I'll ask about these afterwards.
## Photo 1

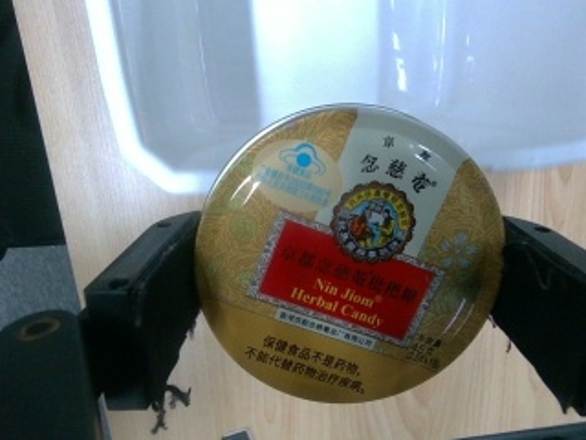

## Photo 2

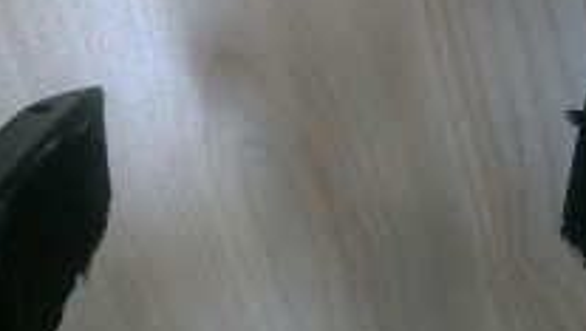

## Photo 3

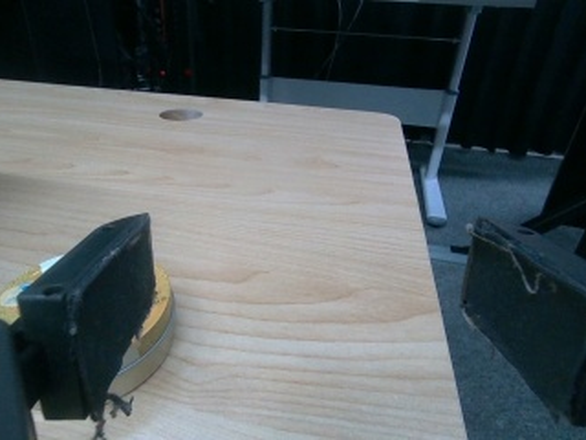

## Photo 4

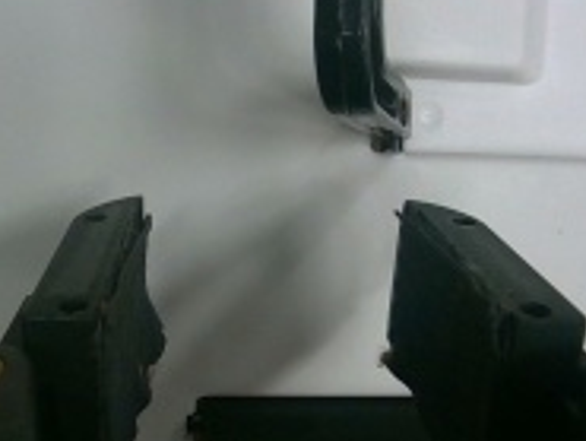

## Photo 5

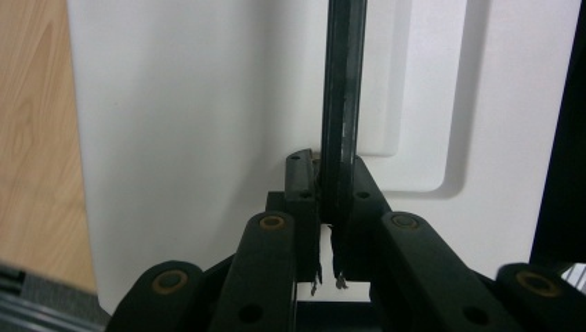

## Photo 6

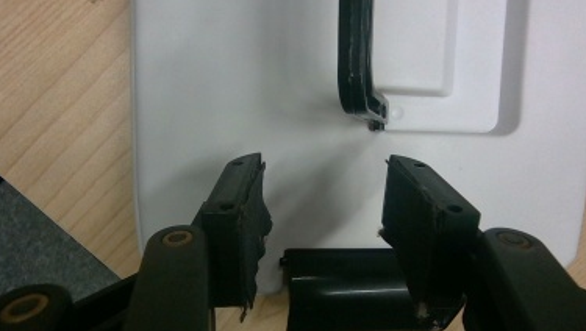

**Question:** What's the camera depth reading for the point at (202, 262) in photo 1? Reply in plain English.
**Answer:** The point at (202, 262) in photo 1 has a depth from the camera of 8.7 centimetres.

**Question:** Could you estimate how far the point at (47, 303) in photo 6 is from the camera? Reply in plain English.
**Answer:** The point at (47, 303) in photo 6 sits 5.6 centimetres from the camera.

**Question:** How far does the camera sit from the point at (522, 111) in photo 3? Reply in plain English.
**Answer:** The point at (522, 111) in photo 3 is at a depth of 188.0 centimetres.

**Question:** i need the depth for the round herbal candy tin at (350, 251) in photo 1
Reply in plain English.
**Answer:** The picture puts the round herbal candy tin at (350, 251) in photo 1 at a depth of 8.3 centimetres.

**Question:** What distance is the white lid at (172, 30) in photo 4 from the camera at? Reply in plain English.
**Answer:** Relative to the camera, the white lid at (172, 30) in photo 4 sits at a depth of 12.2 centimetres.

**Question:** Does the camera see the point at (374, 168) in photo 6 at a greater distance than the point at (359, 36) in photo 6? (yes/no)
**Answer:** Yes

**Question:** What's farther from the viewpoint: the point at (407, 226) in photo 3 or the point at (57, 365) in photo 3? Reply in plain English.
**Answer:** Out of the point at (407, 226) in photo 3 and the point at (57, 365) in photo 3, the one further from the camera is the point at (407, 226) in photo 3.

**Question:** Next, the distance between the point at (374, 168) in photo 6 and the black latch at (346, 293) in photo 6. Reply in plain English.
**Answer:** As the crow flies, the point at (374, 168) in photo 6 to the black latch at (346, 293) in photo 6 is 4.7 centimetres.

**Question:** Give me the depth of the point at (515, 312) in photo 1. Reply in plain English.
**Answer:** The camera sees the point at (515, 312) in photo 1 at a depth of 8.5 centimetres.

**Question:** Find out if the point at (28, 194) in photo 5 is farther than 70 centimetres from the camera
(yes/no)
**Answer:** No

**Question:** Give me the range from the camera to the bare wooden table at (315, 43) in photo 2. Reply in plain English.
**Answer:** Seen from the camera, the bare wooden table at (315, 43) in photo 2 lies at a depth of 14.0 centimetres.

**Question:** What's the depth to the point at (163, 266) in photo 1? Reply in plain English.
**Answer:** From the lens, the point at (163, 266) in photo 1 is about 7.6 centimetres away.

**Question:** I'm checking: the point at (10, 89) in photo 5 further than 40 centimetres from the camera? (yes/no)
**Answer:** No

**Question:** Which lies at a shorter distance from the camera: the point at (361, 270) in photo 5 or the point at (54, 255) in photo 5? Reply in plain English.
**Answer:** Of the point at (361, 270) in photo 5 and the point at (54, 255) in photo 5, the shallower in depth is the point at (361, 270) in photo 5.

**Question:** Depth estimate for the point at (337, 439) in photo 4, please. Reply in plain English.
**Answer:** The point at (337, 439) in photo 4 has a depth from the camera of 12.4 centimetres.

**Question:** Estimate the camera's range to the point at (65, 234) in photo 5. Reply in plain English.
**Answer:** The distance between the lens and the point at (65, 234) in photo 5 is 30.0 centimetres.

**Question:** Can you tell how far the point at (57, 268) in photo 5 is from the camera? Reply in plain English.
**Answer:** Measured from the camera, the point at (57, 268) in photo 5 is 30.5 centimetres away.

